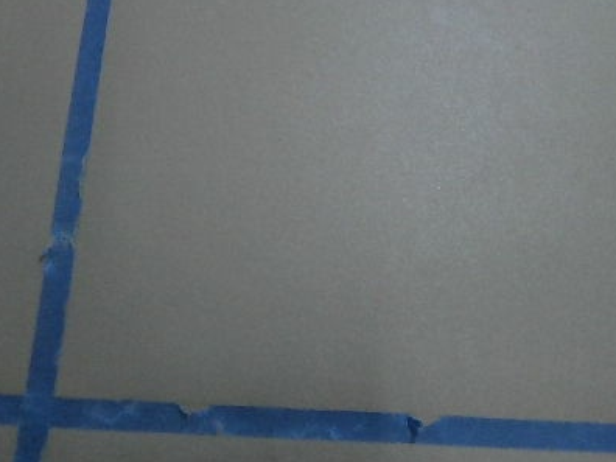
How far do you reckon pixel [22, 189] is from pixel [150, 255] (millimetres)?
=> The distance separating pixel [22, 189] and pixel [150, 255] is roughly 55 mm.
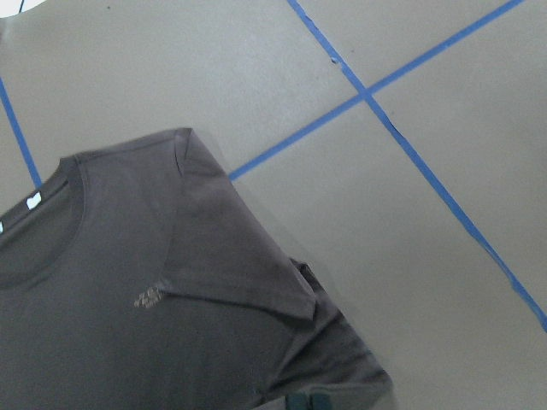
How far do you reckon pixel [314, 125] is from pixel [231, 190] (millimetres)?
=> The distance separating pixel [314, 125] and pixel [231, 190] is roughly 123 mm.
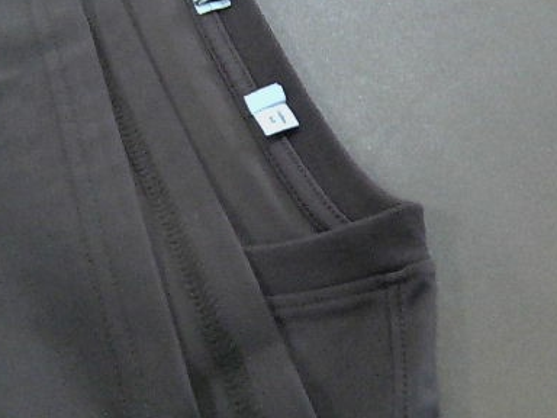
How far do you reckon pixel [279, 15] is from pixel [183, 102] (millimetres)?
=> The distance separating pixel [279, 15] and pixel [183, 102] is roughly 48 mm.
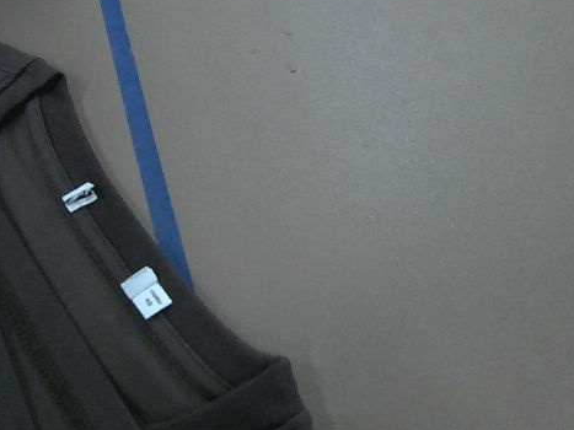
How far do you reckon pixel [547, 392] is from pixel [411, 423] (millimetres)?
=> The distance separating pixel [547, 392] and pixel [411, 423] is roughly 47 mm.
